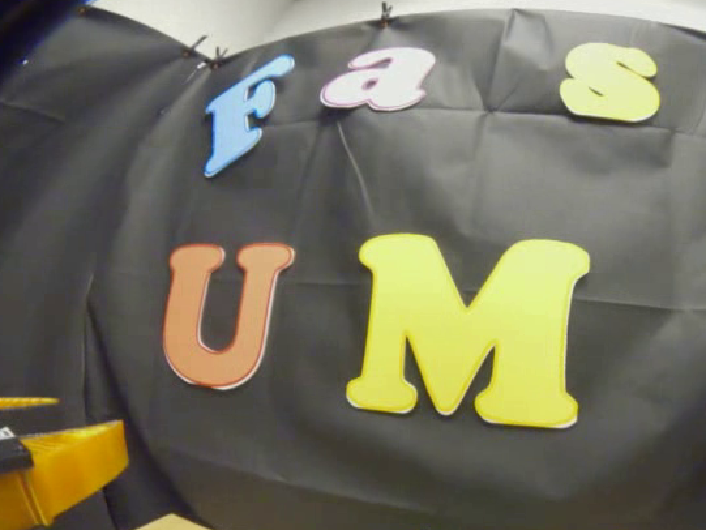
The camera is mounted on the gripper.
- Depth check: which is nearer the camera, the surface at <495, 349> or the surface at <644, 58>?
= surface at <495, 349>
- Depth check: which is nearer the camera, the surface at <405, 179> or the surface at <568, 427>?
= surface at <568, 427>
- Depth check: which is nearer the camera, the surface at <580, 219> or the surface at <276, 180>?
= surface at <580, 219>
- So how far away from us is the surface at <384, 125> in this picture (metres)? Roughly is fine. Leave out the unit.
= 0.78
